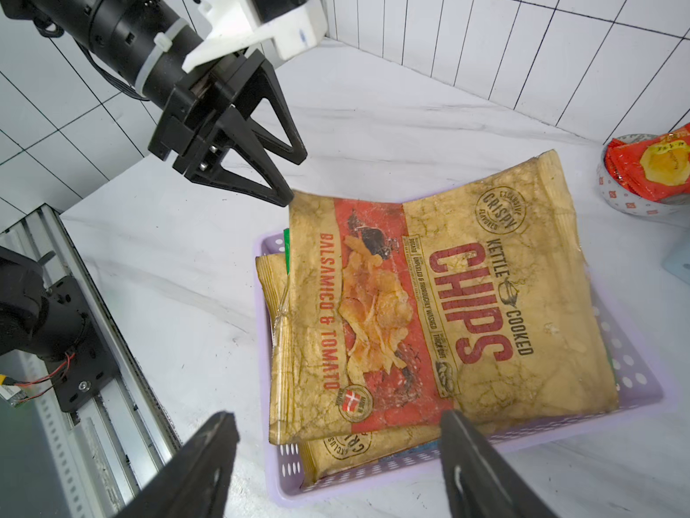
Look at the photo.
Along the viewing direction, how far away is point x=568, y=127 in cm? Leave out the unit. 52.4
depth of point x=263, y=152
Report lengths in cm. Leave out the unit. 23.6
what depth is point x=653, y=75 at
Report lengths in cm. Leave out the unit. 41.6
